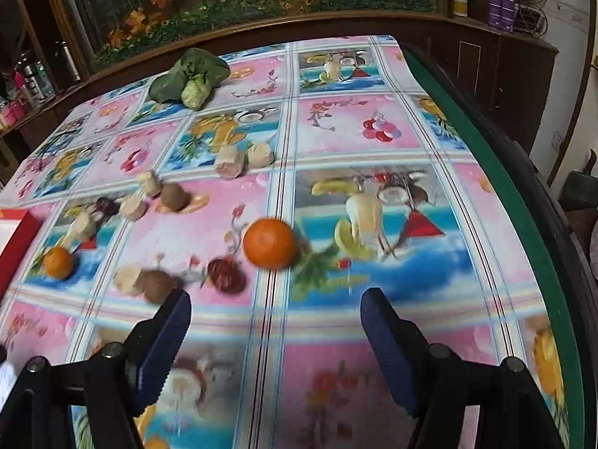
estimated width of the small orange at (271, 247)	3 cm.
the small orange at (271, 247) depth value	17 cm.
